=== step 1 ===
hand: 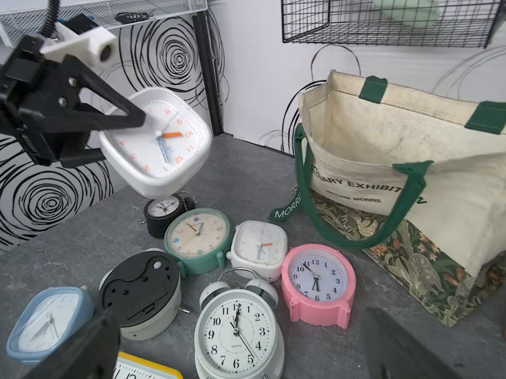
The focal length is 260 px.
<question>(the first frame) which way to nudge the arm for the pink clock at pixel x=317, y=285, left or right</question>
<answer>right</answer>
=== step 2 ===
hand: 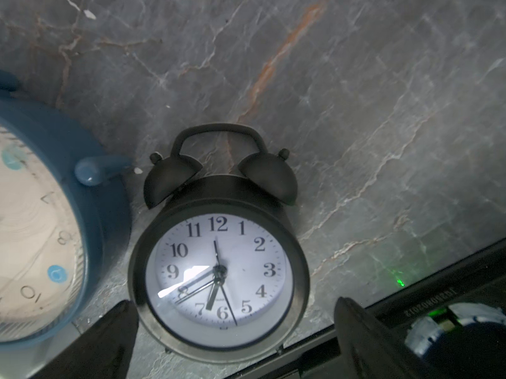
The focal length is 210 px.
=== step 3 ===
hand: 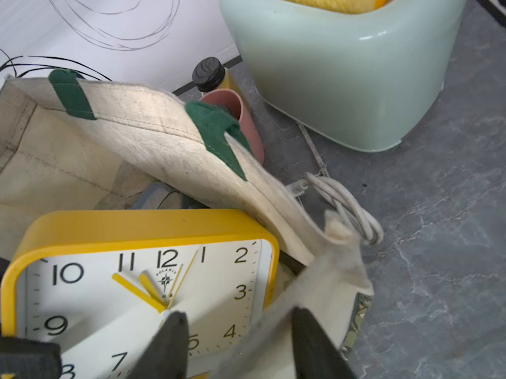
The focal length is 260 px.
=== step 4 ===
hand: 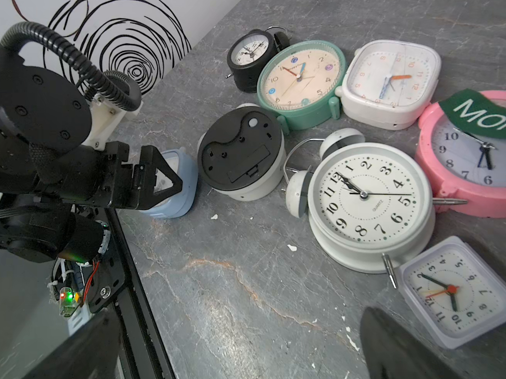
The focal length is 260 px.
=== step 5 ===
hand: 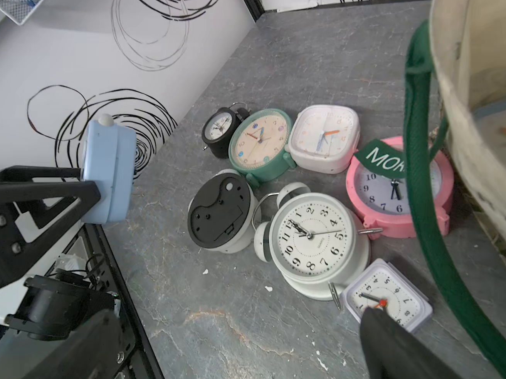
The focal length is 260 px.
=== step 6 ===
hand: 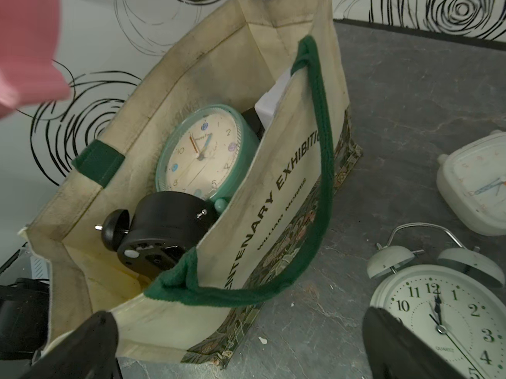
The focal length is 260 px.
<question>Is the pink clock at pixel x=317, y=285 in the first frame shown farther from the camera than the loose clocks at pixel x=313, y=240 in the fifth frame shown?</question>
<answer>yes</answer>
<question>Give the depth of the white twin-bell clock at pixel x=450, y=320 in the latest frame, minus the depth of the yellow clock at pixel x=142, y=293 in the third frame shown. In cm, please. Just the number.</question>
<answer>9.5</answer>
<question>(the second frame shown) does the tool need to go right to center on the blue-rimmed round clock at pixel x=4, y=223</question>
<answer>no</answer>
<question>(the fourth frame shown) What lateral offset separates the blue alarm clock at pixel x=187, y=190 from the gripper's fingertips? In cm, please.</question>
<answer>7.5 left</answer>
